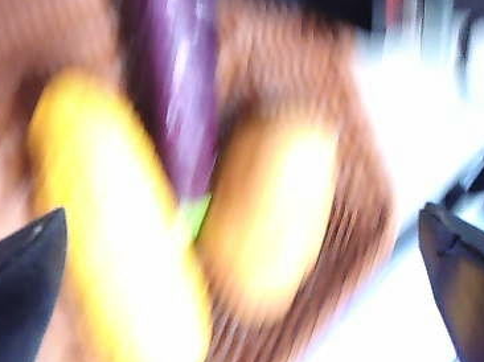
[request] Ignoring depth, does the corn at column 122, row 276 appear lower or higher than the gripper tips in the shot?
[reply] lower
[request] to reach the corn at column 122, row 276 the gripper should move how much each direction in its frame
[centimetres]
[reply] 5.0 centimetres to the left, 8.2 centimetres down, 9.3 centimetres forward
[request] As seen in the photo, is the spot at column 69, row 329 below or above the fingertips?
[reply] below
